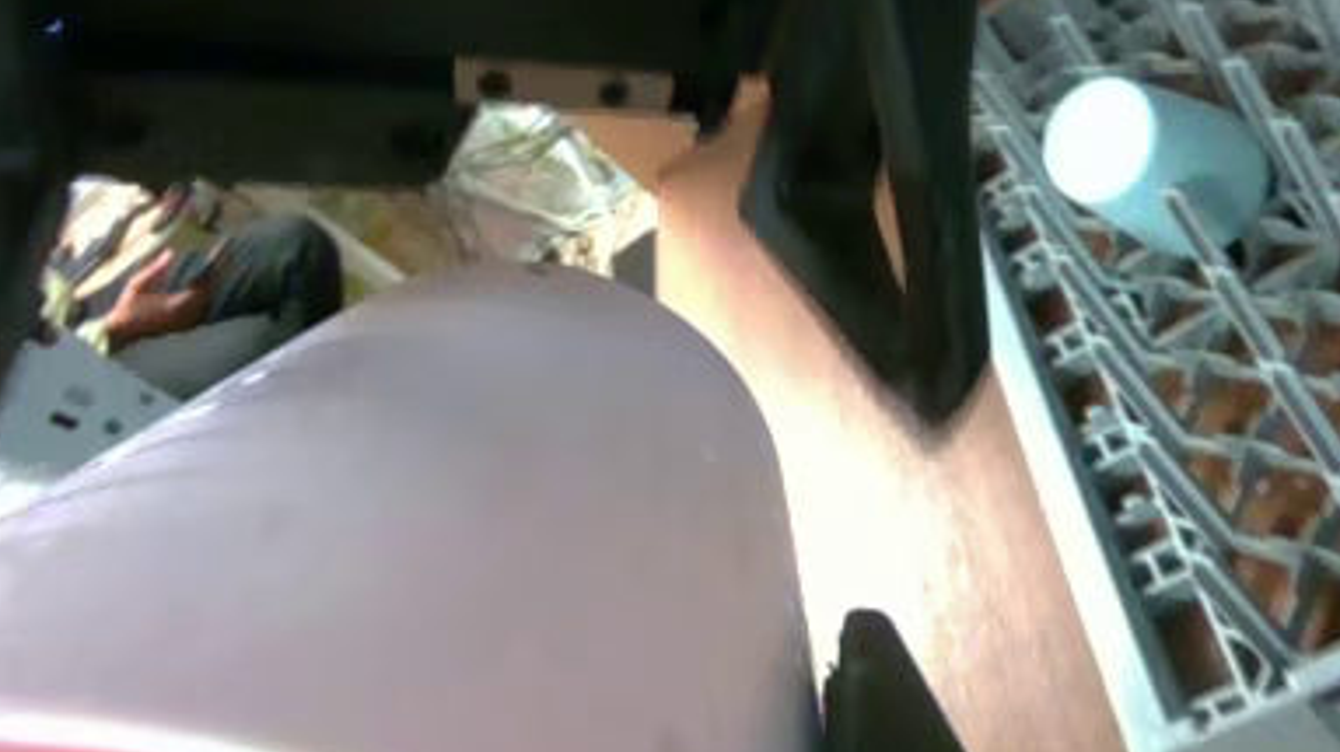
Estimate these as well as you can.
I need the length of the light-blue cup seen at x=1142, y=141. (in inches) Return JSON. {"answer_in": 4}
